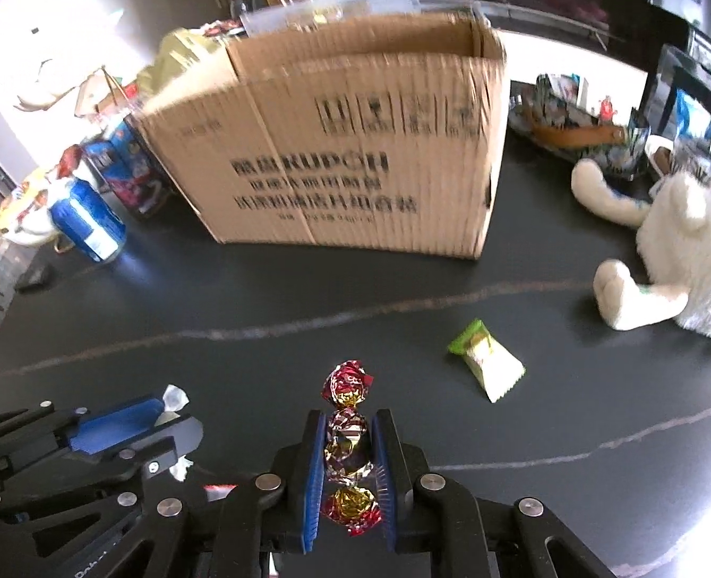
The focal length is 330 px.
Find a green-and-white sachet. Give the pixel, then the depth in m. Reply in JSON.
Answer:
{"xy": [486, 358], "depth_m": 0.185}

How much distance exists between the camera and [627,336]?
18.4 centimetres

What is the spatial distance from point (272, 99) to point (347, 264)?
0.139 m

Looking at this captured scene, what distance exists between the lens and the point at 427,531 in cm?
5.9

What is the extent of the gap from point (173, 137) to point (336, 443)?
21.2cm

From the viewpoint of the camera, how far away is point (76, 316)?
29.2 cm

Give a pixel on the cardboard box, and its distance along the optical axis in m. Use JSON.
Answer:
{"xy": [344, 141], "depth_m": 0.171}

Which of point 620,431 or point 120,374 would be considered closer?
point 620,431

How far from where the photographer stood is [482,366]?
18.3 centimetres

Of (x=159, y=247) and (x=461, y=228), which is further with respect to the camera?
(x=159, y=247)

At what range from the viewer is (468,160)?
0.532 feet

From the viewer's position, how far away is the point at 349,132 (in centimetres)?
16.5

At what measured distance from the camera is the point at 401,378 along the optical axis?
0.655 feet

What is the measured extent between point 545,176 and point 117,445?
0.392m

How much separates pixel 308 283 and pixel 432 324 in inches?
3.91

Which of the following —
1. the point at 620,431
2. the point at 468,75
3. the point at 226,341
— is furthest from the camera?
the point at 226,341

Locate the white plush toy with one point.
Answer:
(684, 262)

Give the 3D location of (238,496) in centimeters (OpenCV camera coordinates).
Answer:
(-2.9, 5.0, 6.5)

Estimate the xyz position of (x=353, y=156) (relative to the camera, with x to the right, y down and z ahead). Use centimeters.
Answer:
(-0.1, -7.7, 18.0)

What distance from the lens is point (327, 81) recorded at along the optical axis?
0.456 ft
